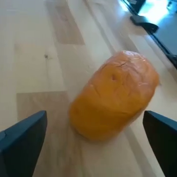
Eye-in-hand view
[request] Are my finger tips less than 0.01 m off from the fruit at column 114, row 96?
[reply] No
